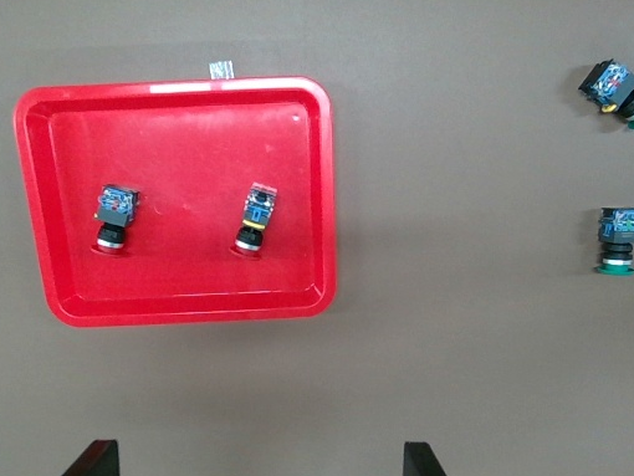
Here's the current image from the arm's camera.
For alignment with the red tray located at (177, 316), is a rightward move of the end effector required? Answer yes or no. no
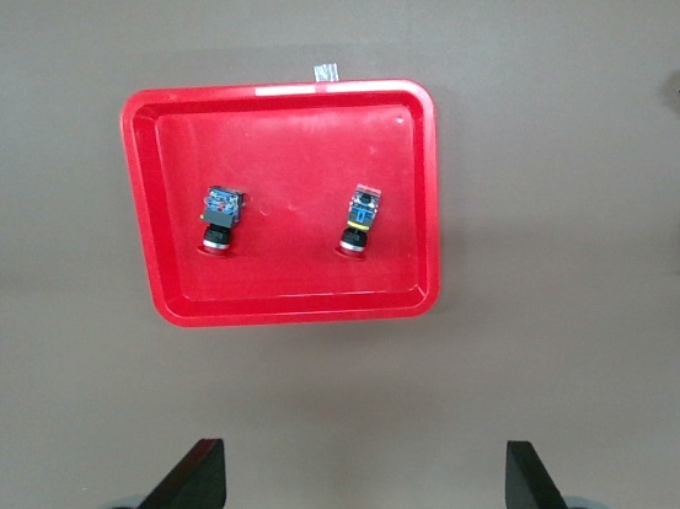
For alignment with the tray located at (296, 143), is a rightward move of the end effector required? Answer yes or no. no
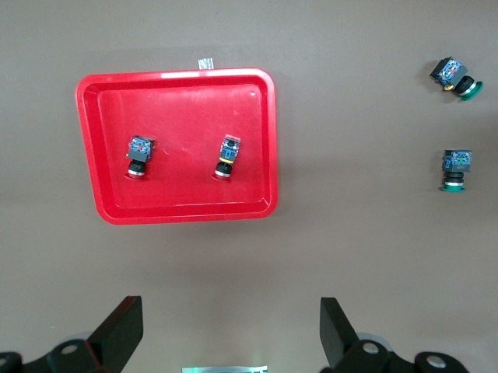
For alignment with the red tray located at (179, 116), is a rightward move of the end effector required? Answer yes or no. no
